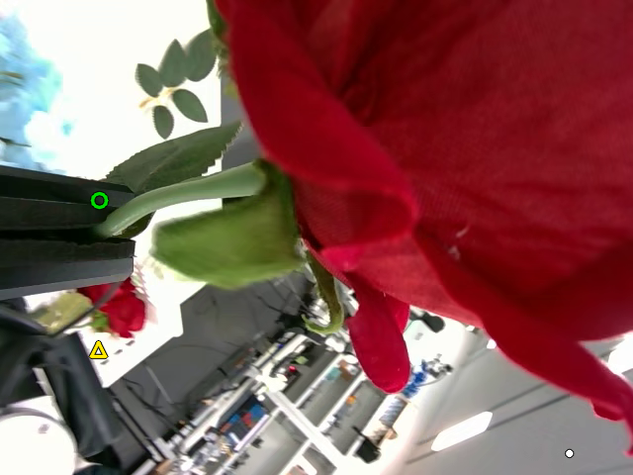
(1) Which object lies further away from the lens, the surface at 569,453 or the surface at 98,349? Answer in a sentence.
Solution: The surface at 569,453 is the more distant one.
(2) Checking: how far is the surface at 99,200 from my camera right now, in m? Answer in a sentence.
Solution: The surface at 99,200 sits about 0.09 metres away.
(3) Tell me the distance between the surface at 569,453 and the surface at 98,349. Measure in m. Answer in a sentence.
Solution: I get 3.89 metres.
